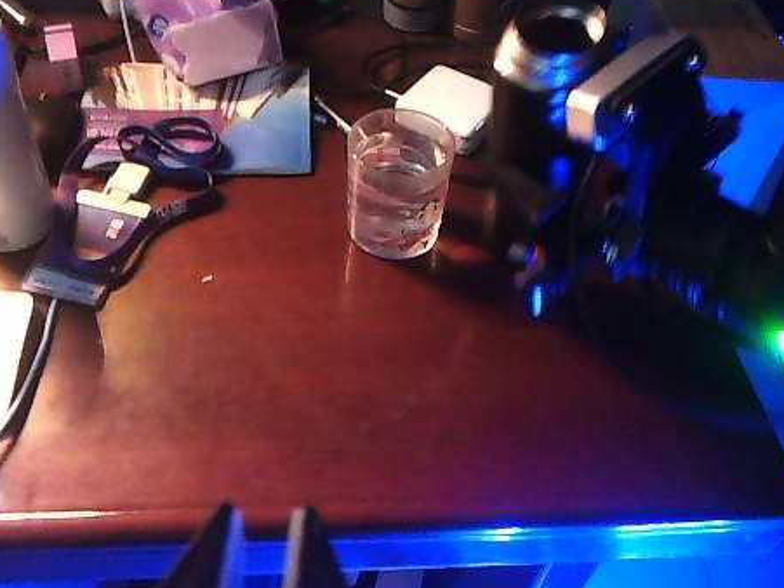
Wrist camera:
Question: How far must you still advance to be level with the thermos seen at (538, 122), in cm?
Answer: 32.8 cm

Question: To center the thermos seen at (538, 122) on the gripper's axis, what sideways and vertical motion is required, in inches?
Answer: right: 4.4 in, then down: 3.5 in

